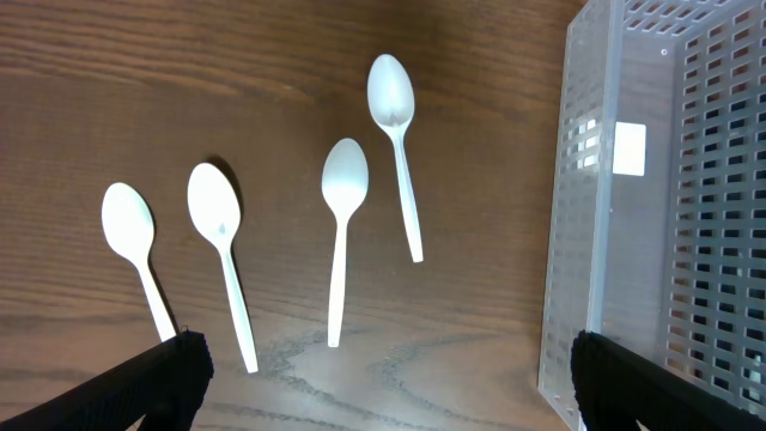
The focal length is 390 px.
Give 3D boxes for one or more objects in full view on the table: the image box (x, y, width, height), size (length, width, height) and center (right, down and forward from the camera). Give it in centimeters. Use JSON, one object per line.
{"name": "white plastic spoon", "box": [367, 54, 57, 208], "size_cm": [16.7, 3.6, 1.5], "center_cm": [1.9, -4.6, 31.7]}

